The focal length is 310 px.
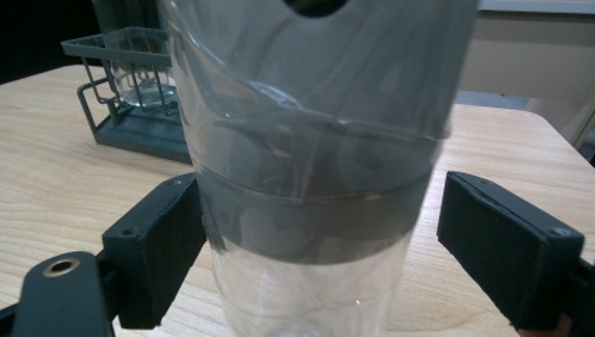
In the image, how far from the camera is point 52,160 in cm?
30.0

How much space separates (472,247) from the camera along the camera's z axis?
0.283 feet

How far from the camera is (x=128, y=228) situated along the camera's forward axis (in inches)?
2.52

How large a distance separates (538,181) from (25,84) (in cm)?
70.8

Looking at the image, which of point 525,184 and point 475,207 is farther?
point 525,184

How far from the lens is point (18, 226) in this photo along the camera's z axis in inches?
8.87

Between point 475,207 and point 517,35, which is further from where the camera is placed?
point 517,35

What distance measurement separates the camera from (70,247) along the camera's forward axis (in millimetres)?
209

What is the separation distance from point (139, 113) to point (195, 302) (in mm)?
236

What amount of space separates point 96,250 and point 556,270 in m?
0.243

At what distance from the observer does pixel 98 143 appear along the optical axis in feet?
1.079

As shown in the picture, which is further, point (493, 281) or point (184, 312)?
point (184, 312)

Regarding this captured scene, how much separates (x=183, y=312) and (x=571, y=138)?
6.192 feet

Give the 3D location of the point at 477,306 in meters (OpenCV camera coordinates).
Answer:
(0.106, 0.081, 0.177)

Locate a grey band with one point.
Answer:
[316,225]

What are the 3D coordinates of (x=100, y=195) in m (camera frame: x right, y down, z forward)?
(-0.166, 0.023, 0.256)

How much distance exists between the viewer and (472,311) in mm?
175

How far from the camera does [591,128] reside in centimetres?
138.4
